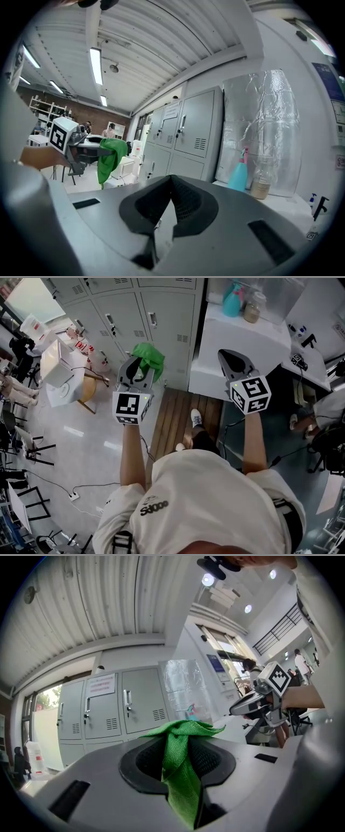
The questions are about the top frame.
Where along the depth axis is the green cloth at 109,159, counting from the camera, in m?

0.19 m from the camera.

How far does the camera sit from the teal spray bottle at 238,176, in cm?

Roughly 29 cm from the viewpoint.

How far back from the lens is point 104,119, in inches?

Looks like 152 in.

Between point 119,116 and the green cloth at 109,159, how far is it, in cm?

My estimate is 525 cm.

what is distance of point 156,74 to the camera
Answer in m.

1.60 m from the camera.

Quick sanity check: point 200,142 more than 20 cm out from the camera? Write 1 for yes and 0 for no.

1

